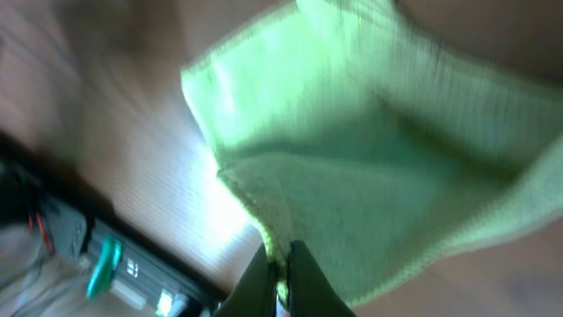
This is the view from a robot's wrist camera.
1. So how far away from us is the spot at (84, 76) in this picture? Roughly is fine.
It's roughly 30 cm from the lens.
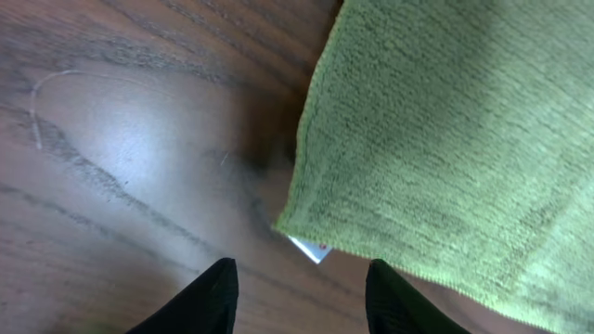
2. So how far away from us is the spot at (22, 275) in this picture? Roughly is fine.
It's roughly 13 cm from the lens.
